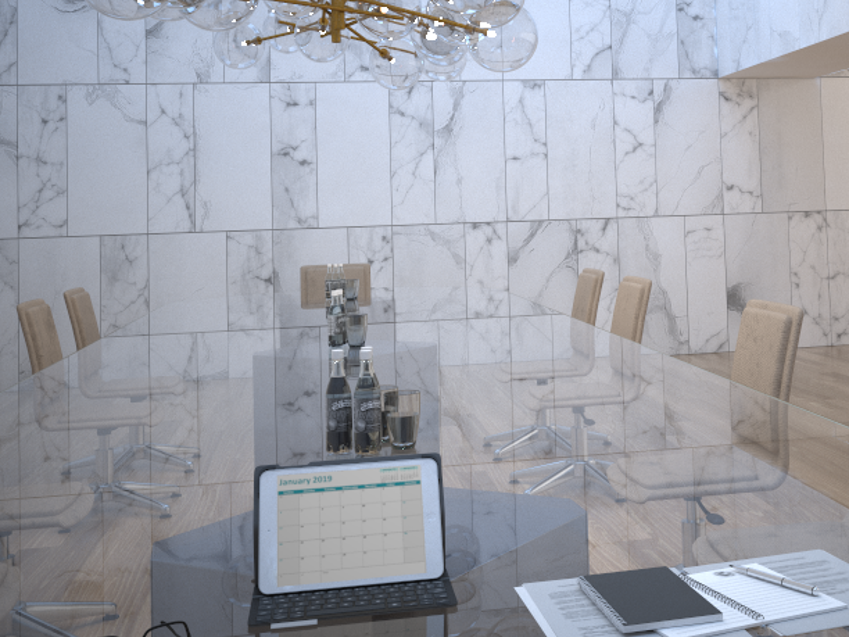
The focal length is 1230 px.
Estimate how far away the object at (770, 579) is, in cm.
158.1
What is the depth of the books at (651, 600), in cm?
152.1
